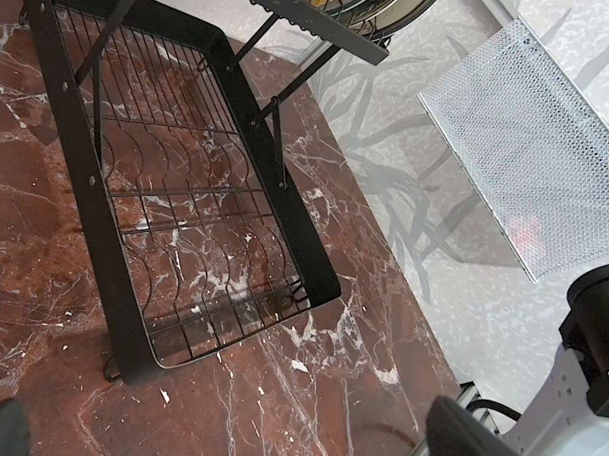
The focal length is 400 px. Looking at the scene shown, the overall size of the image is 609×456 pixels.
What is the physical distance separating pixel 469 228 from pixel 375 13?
55.6cm

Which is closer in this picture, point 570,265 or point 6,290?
point 6,290

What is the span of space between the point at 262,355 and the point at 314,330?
0.363ft

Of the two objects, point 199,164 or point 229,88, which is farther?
point 229,88

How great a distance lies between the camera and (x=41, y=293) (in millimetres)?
295

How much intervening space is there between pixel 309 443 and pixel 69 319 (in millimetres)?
288

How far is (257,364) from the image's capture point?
0.449m

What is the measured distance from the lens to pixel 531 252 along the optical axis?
71.9cm

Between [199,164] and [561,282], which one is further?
[561,282]

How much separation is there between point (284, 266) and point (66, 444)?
1.096 feet

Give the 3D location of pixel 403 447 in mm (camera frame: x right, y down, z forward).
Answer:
(121, 271, 593)

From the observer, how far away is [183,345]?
38.3 cm

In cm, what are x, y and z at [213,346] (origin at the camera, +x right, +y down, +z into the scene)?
(-9.7, 11.3, 41.2)

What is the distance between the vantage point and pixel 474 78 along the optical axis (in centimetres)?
77.8

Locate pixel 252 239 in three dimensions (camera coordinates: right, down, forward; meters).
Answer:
(-0.074, 0.013, 0.534)

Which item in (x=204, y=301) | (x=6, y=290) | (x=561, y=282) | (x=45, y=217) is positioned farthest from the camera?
(x=561, y=282)

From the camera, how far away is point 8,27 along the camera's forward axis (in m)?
0.364

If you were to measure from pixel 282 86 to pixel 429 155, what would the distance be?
32.8 cm

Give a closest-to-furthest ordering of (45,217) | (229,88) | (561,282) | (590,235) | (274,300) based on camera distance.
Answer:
(45,217) → (274,300) → (229,88) → (590,235) → (561,282)

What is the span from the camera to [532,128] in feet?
2.462

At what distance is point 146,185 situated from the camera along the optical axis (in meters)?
0.428

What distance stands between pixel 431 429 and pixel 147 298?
0.324 metres

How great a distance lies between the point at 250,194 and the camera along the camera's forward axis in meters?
0.572
